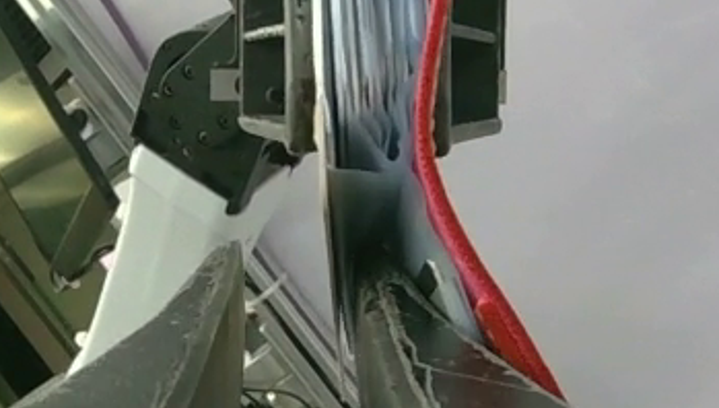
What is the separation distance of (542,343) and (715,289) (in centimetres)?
13.9

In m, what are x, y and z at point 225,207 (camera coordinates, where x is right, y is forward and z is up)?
(-0.056, 0.369, -0.001)

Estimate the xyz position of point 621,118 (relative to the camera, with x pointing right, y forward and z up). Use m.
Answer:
(0.184, 0.638, 0.061)

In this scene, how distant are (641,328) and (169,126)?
45.9 centimetres

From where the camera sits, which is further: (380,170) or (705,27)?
(705,27)

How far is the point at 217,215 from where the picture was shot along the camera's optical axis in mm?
371

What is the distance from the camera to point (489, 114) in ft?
0.750

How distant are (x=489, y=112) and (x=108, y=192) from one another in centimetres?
45.7

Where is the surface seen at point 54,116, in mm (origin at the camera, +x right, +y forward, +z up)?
(-223, 634, 64)

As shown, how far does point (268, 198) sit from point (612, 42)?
0.334 meters

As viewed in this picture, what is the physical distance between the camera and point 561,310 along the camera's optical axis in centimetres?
71.1

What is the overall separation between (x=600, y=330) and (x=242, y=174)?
43.1 centimetres

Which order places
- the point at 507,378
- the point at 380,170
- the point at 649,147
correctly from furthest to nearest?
the point at 649,147 → the point at 380,170 → the point at 507,378

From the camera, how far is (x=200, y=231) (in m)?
0.374

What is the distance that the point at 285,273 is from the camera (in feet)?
2.566

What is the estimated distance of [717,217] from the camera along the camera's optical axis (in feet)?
2.102

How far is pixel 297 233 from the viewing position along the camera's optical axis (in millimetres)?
763

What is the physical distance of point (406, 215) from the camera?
13.2 cm

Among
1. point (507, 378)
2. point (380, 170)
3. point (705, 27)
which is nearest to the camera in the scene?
point (507, 378)

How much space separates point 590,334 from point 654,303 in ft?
0.184

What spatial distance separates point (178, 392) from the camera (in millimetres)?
85

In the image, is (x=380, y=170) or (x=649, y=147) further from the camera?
(x=649, y=147)
